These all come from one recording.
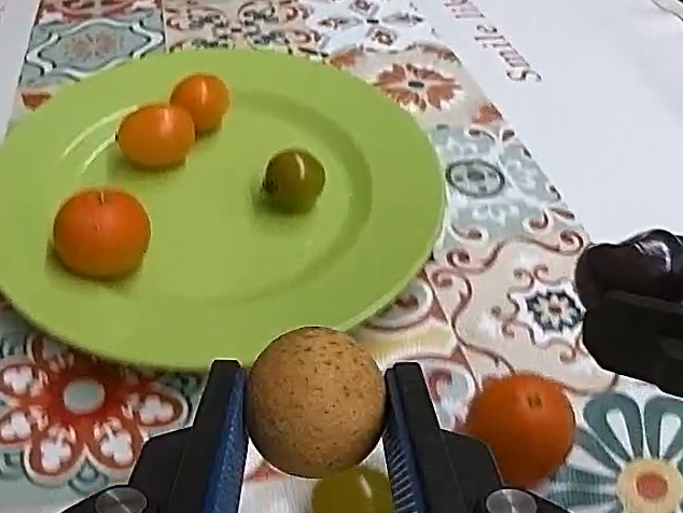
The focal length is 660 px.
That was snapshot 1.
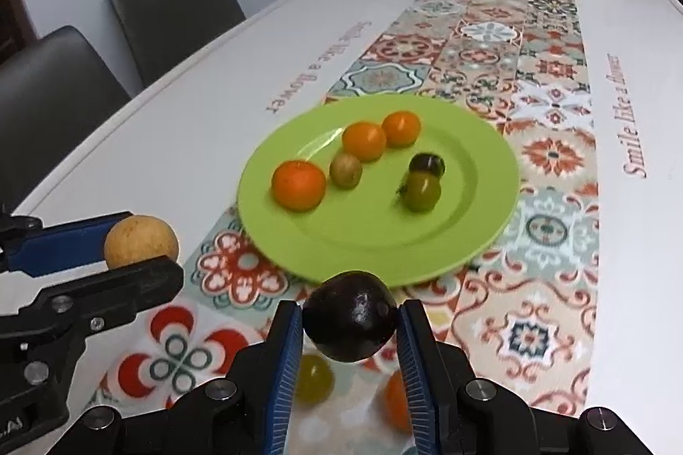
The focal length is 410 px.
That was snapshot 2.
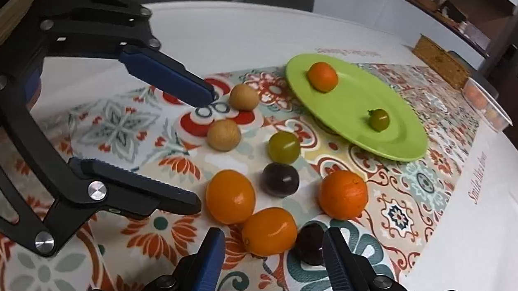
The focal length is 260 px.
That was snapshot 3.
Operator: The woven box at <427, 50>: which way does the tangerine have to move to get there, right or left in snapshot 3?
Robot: right
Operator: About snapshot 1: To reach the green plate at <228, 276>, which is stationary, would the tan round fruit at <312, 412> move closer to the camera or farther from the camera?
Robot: farther
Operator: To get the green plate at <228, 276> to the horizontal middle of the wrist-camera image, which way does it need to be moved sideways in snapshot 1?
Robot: right
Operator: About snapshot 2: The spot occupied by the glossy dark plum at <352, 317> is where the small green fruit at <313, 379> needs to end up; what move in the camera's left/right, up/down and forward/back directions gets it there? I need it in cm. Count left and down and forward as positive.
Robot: -2.0, -6.2, -9.0
